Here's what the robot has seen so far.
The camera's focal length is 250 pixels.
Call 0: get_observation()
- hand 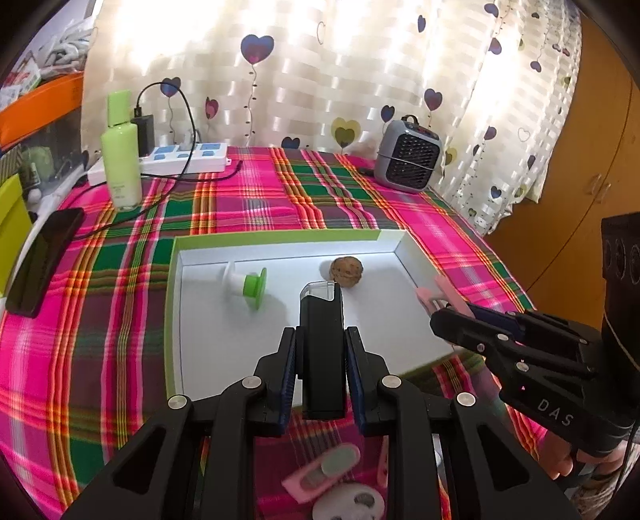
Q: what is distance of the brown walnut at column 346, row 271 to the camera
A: roughly 21.5 centimeters
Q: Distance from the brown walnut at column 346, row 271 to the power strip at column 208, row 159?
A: roughly 27.6 centimeters
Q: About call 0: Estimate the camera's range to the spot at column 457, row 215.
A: roughly 44.2 centimeters
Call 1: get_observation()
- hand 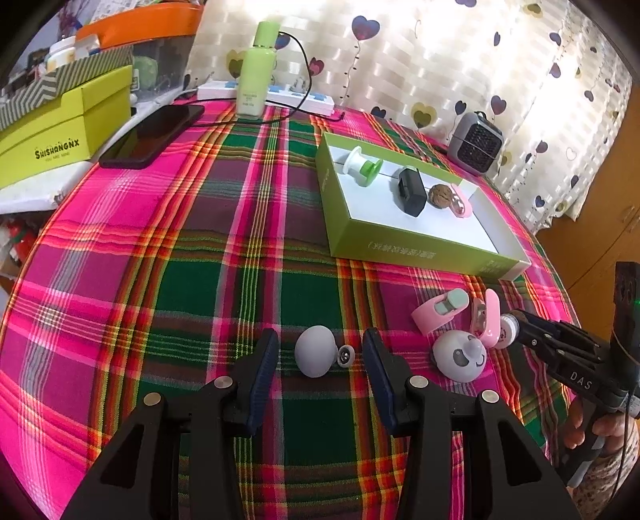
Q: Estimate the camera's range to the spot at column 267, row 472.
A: roughly 8.4 centimeters
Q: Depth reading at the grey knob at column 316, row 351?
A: roughly 10.8 centimeters
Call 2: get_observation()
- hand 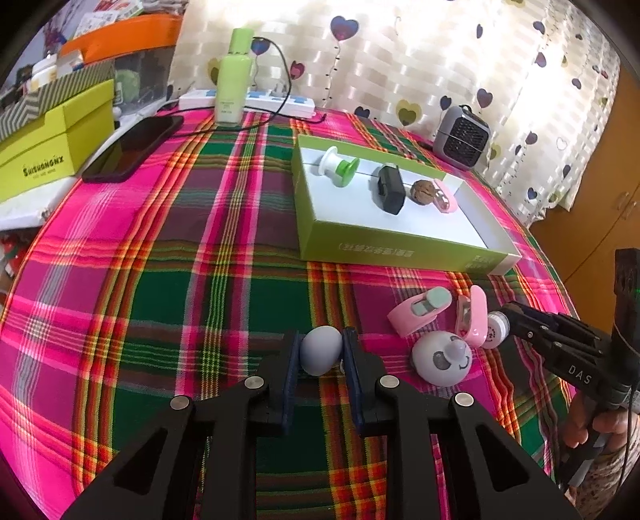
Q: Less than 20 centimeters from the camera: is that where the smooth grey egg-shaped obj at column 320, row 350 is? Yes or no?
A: yes
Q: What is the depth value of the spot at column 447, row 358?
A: roughly 12.4 centimeters
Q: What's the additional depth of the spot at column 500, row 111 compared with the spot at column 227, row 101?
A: roughly 18.1 centimeters
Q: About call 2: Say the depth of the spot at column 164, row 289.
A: roughly 12.9 centimeters
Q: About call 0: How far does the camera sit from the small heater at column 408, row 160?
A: roughly 38.7 centimeters
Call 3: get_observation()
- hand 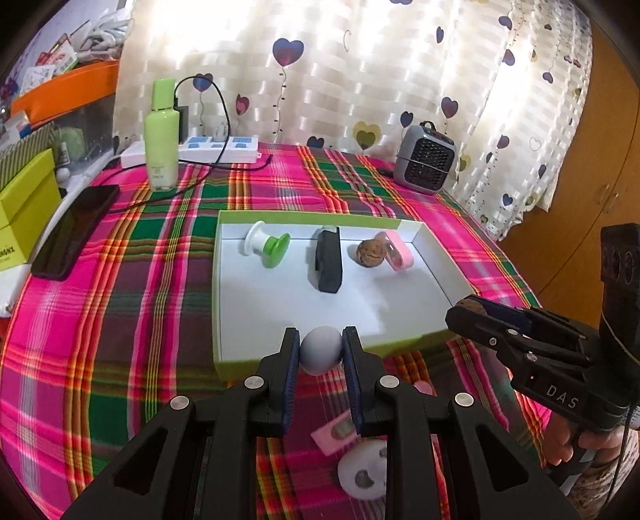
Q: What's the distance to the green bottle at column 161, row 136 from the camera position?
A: roughly 21.9 centimeters
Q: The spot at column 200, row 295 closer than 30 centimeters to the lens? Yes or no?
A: yes
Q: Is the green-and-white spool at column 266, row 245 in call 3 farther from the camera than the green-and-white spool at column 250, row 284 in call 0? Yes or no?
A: yes
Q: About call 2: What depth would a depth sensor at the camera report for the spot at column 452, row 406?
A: roughly 6.3 centimeters
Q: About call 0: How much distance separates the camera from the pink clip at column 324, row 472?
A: roughly 10.5 centimeters
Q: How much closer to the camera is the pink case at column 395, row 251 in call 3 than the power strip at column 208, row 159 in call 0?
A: 6.1 centimeters
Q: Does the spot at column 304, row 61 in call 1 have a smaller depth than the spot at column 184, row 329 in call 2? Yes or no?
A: no
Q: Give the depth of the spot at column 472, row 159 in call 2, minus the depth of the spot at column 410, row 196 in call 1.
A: 20.2 centimeters
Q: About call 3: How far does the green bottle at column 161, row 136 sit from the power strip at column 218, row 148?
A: roughly 12.8 centimeters
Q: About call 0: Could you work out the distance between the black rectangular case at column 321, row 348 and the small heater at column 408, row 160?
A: roughly 39.8 centimeters
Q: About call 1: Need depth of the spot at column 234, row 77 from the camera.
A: roughly 40.3 centimeters
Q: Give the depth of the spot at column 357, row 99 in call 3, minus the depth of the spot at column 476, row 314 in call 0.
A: 32.7 centimeters
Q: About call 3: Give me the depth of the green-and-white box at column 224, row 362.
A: roughly 12.1 centimeters
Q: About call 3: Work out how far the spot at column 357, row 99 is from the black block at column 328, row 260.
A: roughly 47.2 centimeters
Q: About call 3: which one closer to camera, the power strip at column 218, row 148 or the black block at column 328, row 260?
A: the black block
